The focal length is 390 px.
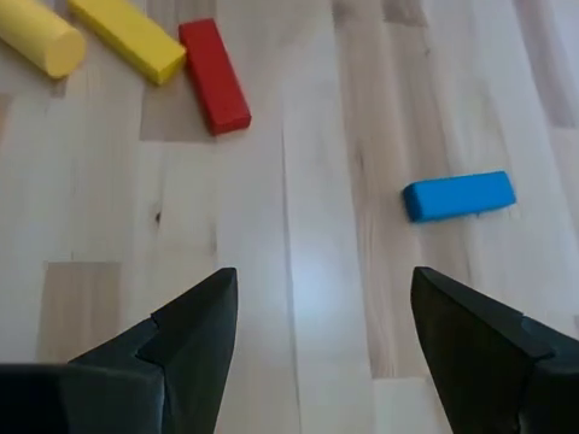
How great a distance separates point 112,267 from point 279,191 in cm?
10.5

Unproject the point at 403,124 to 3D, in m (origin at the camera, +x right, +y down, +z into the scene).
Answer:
(0.082, -0.067, 0.284)

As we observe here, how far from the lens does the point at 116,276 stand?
209 mm

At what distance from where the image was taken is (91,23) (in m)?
0.239

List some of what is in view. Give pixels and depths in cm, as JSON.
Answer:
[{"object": "red block", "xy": [215, 74], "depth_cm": 24.4}, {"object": "blue block", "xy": [458, 197], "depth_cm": 25.8}]

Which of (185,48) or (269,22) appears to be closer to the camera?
(185,48)

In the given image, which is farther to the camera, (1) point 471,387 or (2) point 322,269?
(2) point 322,269

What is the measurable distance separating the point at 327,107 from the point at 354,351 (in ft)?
0.527

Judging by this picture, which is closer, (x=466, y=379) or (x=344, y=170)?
(x=466, y=379)

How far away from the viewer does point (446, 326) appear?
0.086 metres

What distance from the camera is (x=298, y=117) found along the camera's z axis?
0.870 ft

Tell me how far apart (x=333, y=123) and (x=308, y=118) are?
0.018 metres

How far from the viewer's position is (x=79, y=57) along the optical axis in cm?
23.3

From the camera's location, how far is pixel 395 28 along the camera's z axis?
1.015ft

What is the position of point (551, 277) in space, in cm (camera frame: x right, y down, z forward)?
(18.4, 4.3, 27.4)

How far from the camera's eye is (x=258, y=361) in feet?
0.698

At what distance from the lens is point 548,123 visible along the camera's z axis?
31.8cm

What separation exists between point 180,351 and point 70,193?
0.187 m
